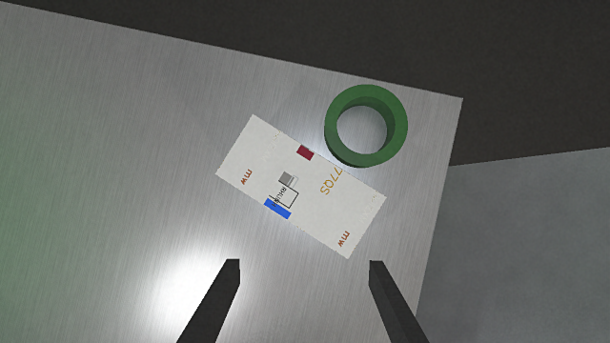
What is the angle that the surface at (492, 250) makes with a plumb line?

0 deg

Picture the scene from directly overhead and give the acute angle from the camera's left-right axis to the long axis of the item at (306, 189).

32 deg

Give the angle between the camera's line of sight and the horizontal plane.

87 deg

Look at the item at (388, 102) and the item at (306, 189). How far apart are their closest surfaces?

13mm

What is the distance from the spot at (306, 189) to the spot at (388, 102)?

158mm

